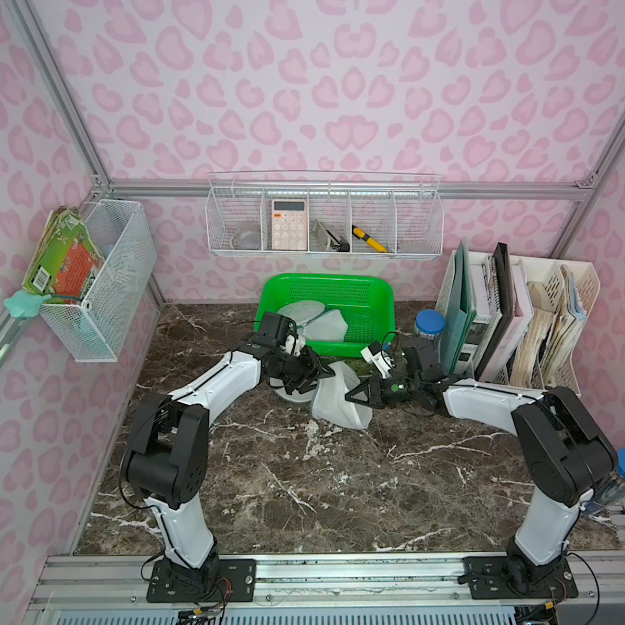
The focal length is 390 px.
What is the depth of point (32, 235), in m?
0.740
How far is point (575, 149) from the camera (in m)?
0.918
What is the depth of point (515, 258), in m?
0.947
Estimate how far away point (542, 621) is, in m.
0.716
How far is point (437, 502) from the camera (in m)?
0.842
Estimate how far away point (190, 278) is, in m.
1.208
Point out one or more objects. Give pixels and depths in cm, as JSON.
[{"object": "metal clips in shelf", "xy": [341, 245], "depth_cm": 93.0}, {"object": "white calculator", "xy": [289, 227], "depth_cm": 96.9}, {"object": "beige papers in organizer", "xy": [550, 333], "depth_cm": 88.7}, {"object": "white book", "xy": [510, 344], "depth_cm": 90.2}, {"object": "round metal tin", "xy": [248, 240], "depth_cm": 97.4}, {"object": "yellow black utility knife", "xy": [358, 232], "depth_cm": 100.9}]
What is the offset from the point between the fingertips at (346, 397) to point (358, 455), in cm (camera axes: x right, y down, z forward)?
2.9, 14.0, 2.2
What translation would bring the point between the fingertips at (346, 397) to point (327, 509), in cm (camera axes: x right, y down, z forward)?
-4.3, 23.3, -5.1
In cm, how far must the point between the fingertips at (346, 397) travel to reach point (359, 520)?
25.9
